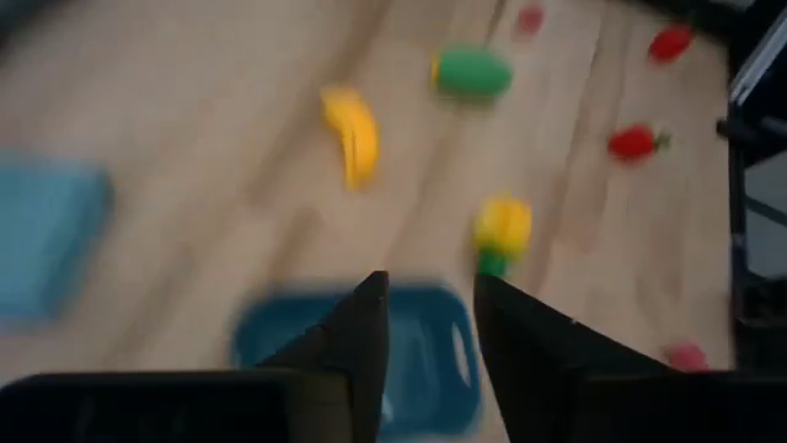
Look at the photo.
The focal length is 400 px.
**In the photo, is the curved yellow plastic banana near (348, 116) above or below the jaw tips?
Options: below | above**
above

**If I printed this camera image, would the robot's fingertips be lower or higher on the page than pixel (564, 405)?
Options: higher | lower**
higher

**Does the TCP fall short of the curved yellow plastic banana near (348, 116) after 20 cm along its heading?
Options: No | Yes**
Yes

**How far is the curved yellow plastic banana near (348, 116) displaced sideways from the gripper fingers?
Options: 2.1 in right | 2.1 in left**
2.1 in left

